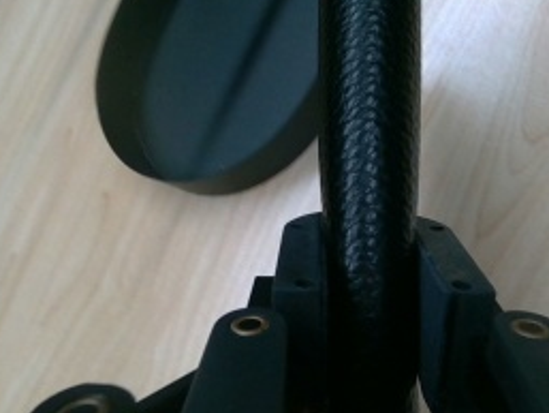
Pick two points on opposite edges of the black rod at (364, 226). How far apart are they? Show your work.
Physical size ≈ 1.8 cm
Edge pixels: (325, 226), (415, 226)
Apparent size = 415 − 325 = 90 px
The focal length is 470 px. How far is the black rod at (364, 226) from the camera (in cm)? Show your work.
Distance from the camera = focal length × physical size / apparent size = 470 × 1.8 / 90 = 9.4 cm
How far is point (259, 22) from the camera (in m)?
0.273
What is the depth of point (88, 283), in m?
0.294
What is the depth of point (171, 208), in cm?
27.6
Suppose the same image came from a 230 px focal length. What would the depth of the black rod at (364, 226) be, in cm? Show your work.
Distance from the camera = focal length × physical size / apparent size = 230 × 1.8 / 90 = 4.6 cm
